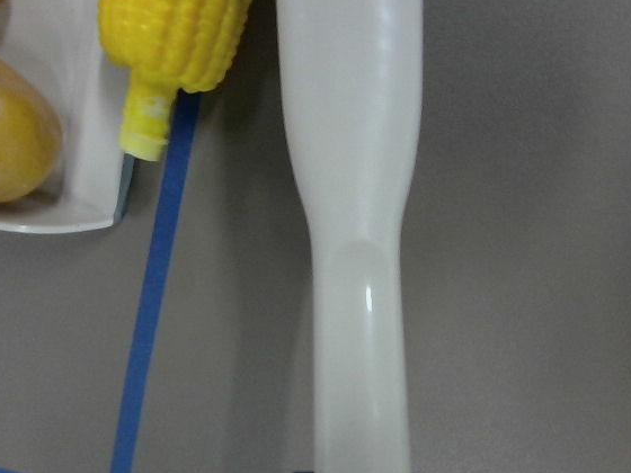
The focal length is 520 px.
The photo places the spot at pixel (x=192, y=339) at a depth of 234 mm.
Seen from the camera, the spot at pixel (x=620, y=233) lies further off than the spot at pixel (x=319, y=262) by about 79 mm.
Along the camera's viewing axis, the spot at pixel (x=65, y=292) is 236 mm out.
